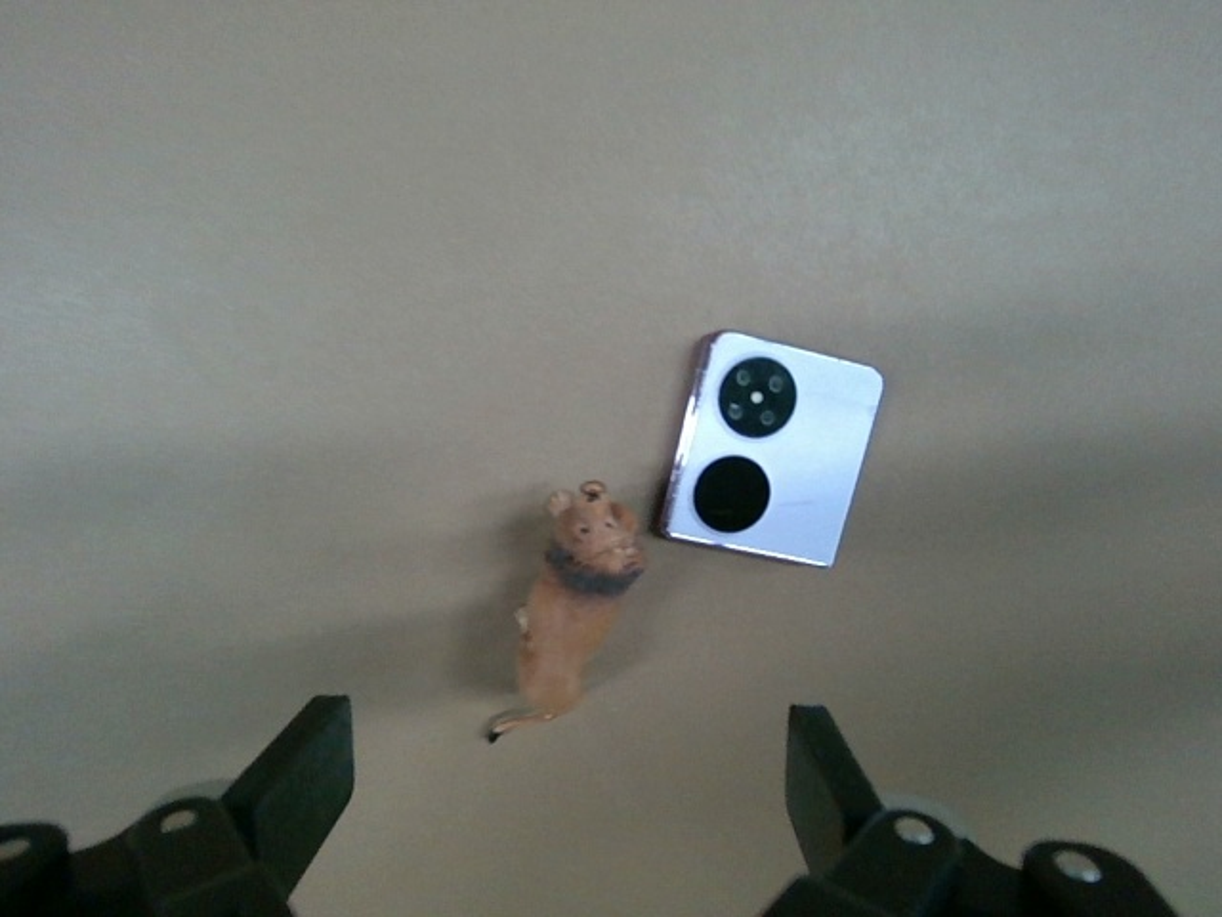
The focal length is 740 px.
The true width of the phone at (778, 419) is 0.075 metres.
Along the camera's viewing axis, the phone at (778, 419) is 0.291 metres out.
